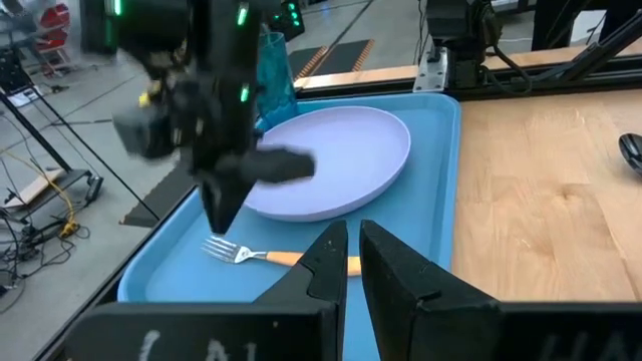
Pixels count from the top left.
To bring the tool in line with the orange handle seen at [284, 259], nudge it left.
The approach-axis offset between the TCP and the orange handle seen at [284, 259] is 20.8 cm.
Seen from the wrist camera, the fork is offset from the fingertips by 13.0 cm left.
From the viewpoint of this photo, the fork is 39.4 cm away.
